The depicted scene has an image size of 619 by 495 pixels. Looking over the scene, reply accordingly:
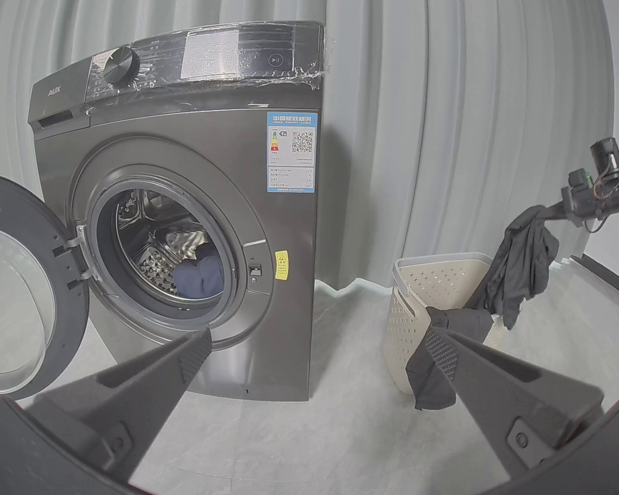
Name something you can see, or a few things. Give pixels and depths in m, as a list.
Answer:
- washer (288,232): 0.348 m

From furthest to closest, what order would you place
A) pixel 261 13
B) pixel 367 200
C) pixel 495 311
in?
pixel 367 200
pixel 261 13
pixel 495 311

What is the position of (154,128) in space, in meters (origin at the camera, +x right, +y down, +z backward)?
(-0.229, -0.167, -0.265)

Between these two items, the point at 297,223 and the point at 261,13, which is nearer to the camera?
the point at 297,223

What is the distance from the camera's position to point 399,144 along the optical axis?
2.613 ft

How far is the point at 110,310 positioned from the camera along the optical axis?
17.33 inches

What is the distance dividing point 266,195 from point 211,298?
12.79 inches

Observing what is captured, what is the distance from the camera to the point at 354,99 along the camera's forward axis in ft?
2.25

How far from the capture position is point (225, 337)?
46.7 centimetres

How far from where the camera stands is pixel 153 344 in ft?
1.59

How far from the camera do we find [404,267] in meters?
0.65

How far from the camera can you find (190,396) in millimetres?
588

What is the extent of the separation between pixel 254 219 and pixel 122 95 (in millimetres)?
283

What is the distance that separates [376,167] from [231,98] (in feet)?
2.47

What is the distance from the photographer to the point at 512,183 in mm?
844

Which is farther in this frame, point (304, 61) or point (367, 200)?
point (367, 200)

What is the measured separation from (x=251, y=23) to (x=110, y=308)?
0.64m

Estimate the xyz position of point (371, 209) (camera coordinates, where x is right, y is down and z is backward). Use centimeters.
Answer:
(27.1, -16.3, -97.1)
